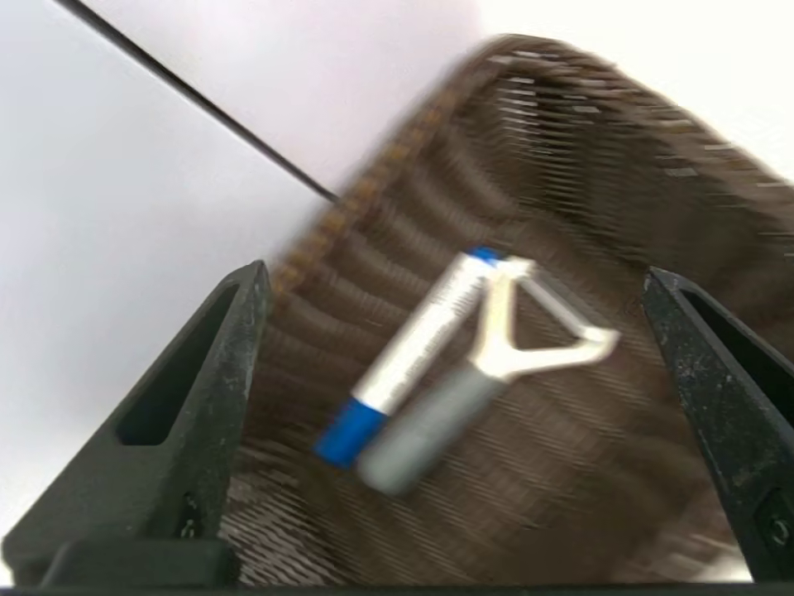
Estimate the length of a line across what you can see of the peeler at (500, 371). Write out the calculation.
Actual size ≈ 14.0 cm
Edge pixels: (400, 493), (567, 291)
Apparent size = √((567 − 400)² + (493 − 291)²) = 262 px
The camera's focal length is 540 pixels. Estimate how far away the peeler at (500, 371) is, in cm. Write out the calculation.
Distance = focal length × actual size ÷ apparent size = 540 × 14.0 ÷ 262 = 28.9 cm
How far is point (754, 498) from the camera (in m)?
0.085
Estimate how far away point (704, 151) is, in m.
0.187
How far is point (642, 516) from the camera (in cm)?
20.6
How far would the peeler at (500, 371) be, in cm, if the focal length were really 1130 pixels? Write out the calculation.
Distance = focal length × actual size ÷ apparent size = 1130 × 14.0 ÷ 262 = 60.4 cm
